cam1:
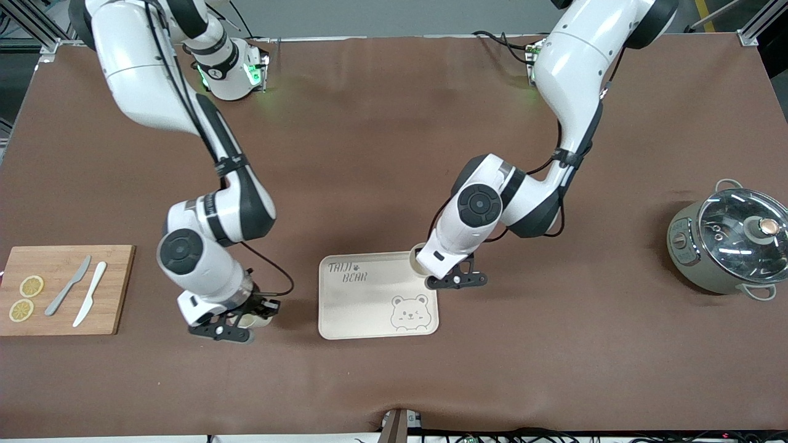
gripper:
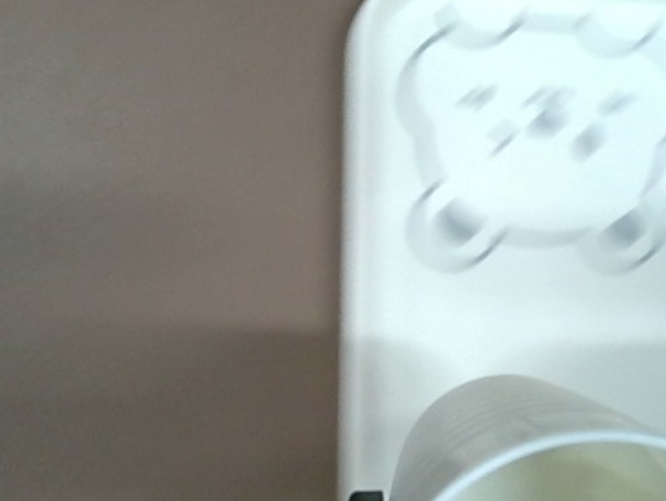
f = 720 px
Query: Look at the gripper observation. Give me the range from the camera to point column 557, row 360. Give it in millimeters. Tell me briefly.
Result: Maybe 255 mm.
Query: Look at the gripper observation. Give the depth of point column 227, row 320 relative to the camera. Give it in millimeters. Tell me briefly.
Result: Estimated at 260 mm.
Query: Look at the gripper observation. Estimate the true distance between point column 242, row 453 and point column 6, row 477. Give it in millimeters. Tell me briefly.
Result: Approximately 82 mm.
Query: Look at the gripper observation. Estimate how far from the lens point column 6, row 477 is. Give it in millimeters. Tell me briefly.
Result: Somewhere near 265 mm.
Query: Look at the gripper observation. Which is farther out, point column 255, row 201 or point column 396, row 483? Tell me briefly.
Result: Point column 255, row 201 is deeper.
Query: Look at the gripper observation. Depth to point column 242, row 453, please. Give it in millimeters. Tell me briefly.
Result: Roughly 263 mm from the viewpoint.
